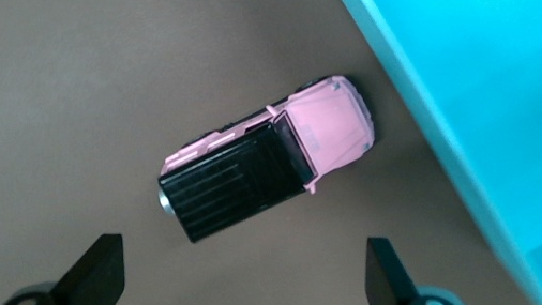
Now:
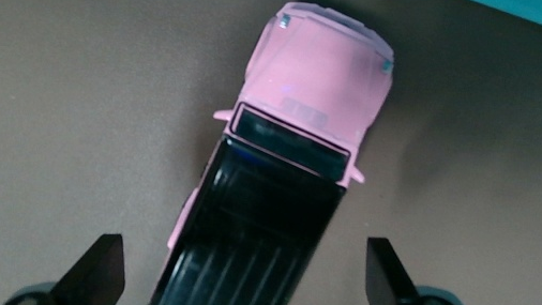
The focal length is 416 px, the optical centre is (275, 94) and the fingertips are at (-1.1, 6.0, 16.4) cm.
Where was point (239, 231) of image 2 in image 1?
[241, 172]
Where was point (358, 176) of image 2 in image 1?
[312, 189]
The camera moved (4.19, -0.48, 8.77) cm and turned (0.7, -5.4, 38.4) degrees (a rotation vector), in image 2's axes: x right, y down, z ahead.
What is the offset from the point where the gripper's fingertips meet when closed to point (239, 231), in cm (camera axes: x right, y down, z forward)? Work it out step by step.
Match in image 1: (241, 172)
Lens distortion: small
Corrected for the turn = (241, 172) rotated by (-0.7, 5.4, -38.4) degrees = (335, 169)
Parallax in x = 335 - 239 = 96 px
Pixels from centre = 335 - 275 = 60 px
Depth = (focal length · move right - pixels from centre · move ahead) / parallax = (416 · 4.19 - 60 · 8.77) / 96 = (1743.04 - 526.2) / 96 = 1216.84 / 96 = 12.7 cm
Right of the camera = (x - centre x) · depth / focal length = (239 - 275) · 12.7 / 416 = -1.1 cm
Down from the camera = (y - centre y) · depth / focal length = (231 - 94) · 12.7 / 416 = 4.2 cm
From the fingertips = (right, down, depth) - fingertips = (-1.1, 4.2, 12.7) - (-1.1, 6.0, 16.4) = (0.0, -1.8, -3.7) cm
If I closed now, would that point be between the fingertips? no
